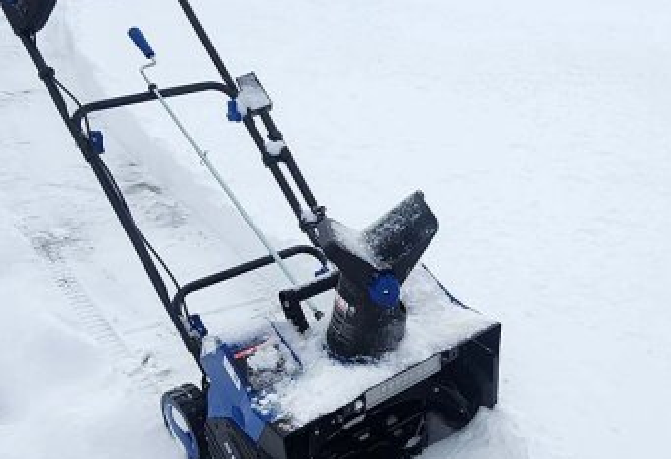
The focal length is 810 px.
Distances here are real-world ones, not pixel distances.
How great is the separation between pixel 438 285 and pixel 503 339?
0.52 m

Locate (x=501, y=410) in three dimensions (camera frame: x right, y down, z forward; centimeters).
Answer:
(52, 57, 248)

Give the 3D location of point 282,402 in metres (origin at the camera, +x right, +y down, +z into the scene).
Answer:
(-0.13, 0.43, 2.02)

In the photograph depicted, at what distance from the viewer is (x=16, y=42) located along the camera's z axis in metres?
6.57

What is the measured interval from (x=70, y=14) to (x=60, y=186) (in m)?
3.31

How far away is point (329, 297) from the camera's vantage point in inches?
108

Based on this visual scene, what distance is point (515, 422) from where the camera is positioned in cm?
244

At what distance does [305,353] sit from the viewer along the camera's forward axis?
2213 millimetres

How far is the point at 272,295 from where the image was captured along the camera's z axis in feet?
11.1

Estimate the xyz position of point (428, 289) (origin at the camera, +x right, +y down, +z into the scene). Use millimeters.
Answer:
(289, 188, 2474)

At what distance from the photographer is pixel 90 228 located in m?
3.92

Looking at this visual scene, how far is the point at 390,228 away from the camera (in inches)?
82.9

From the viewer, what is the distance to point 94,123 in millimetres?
5075

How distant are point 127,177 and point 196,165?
0.45 meters

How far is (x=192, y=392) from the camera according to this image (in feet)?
8.10
